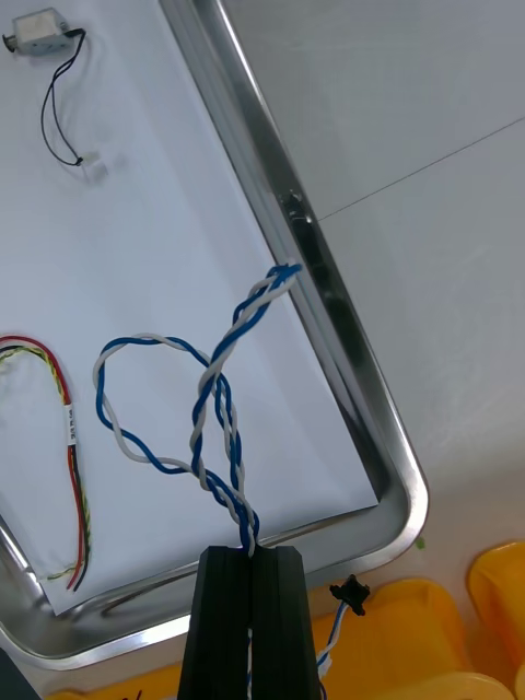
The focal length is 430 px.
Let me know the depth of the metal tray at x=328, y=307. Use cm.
18.7 cm
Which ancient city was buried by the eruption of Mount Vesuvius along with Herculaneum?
Pompeii was buried by that eruption in 79 AD.
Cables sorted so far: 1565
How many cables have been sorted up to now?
So far, 1565 cables have been sorted.
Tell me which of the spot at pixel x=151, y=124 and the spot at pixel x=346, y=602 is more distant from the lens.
the spot at pixel x=346, y=602
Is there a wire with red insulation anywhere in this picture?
Yes, a red wire runs along with black and yellow ones at the left side.
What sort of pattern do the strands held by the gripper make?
The blue and white strands twist around each other in a spiral.
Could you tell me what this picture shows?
A dark gripper holds a twisted blue and white cable over a shiny metal tray lined with white, with other wires and a small part with black leads lying in the tray and yellow-orange containers below.
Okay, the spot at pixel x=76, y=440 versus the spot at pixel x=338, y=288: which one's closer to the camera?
the spot at pixel x=338, y=288
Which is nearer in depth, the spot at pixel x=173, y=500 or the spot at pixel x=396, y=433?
the spot at pixel x=396, y=433
